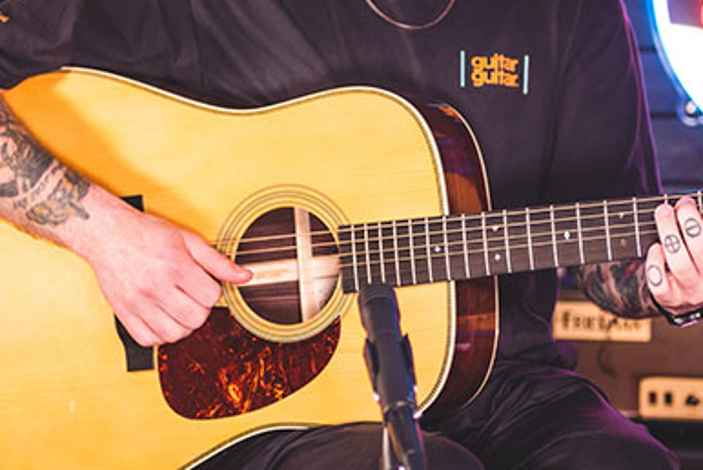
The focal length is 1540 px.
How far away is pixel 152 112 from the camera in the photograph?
208cm

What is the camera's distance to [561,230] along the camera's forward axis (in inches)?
74.2

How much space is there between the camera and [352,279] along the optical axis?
6.31 feet

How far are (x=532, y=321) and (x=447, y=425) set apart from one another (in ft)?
0.72

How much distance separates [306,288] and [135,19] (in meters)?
0.50

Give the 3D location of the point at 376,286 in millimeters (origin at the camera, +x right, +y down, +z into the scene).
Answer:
(24, 50, 1486)

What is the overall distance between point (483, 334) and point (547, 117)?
0.43 metres

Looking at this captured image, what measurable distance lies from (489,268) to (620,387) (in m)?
1.14

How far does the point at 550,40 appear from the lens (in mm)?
2241

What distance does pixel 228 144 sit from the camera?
6.66 ft

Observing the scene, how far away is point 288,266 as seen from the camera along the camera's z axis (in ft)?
6.39

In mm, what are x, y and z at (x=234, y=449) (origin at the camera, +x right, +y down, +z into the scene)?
(-149, 272, 1963)

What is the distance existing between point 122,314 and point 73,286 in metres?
0.11

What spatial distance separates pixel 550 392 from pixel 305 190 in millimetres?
429

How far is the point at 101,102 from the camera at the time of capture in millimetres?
2102

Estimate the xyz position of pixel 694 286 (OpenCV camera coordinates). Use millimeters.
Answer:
(423, 64, 1866)

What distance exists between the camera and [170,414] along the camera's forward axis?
77.2 inches

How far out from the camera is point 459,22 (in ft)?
7.20
